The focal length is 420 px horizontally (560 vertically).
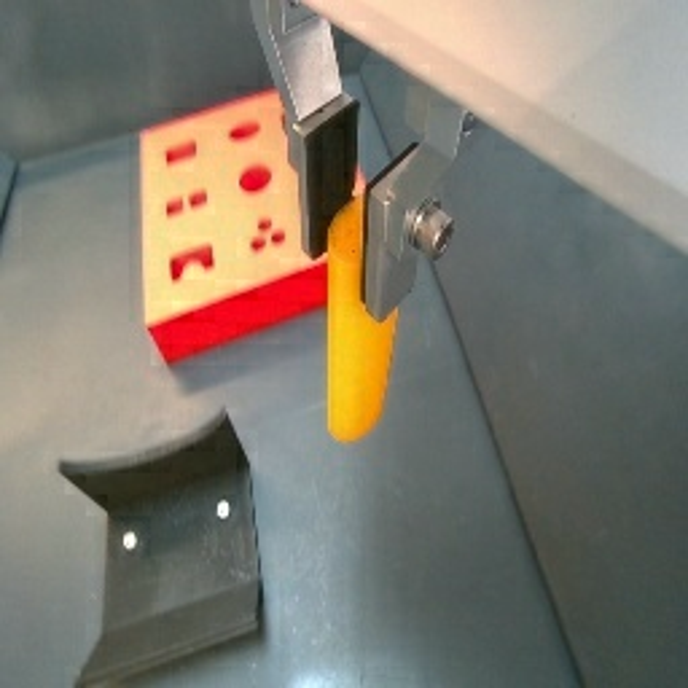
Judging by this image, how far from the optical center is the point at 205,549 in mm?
327

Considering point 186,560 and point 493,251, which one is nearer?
point 186,560

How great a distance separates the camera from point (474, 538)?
1.065ft

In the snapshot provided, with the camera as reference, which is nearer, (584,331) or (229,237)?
(584,331)

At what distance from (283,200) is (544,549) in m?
0.330

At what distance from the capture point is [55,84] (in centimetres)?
53.3

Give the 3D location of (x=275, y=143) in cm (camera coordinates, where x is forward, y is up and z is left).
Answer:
(47.2, 17.0, 6.8)

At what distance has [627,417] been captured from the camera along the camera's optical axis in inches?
10.89

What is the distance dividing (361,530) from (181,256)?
0.256m

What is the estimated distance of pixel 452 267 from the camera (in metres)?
0.418

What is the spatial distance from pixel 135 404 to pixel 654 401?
1.362 ft

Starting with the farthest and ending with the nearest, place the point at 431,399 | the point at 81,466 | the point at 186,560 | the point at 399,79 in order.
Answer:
the point at 399,79 → the point at 431,399 → the point at 186,560 → the point at 81,466

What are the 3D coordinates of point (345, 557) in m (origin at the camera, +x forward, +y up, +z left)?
(0.325, -0.125, -0.007)

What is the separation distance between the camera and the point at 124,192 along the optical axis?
20.89 inches

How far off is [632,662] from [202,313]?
0.371 metres

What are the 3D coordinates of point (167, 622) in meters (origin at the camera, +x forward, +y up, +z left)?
(0.298, -0.150, 0.120)

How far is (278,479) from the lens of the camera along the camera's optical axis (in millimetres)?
356

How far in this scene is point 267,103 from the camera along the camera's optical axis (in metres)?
0.507

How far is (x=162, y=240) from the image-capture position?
417 mm

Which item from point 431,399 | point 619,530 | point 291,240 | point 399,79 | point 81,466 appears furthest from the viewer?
point 399,79

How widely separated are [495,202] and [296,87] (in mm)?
312

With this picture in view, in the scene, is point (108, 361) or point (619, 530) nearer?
point (619, 530)

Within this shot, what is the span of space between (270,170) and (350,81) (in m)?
0.227
